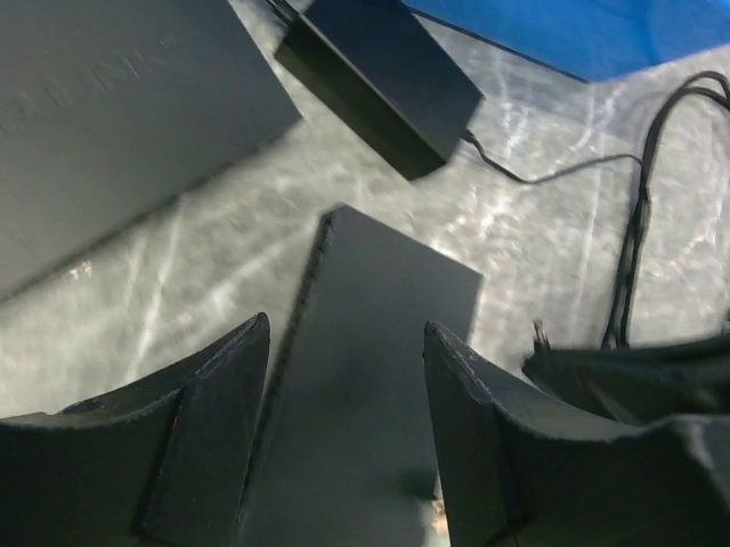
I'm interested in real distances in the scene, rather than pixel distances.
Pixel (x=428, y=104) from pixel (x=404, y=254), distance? 8.1 centimetres
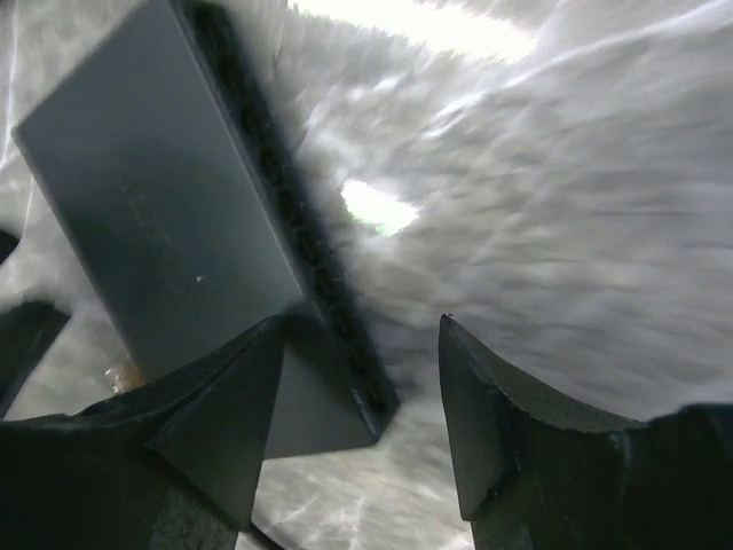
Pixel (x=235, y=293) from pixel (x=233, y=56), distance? 8.0 centimetres
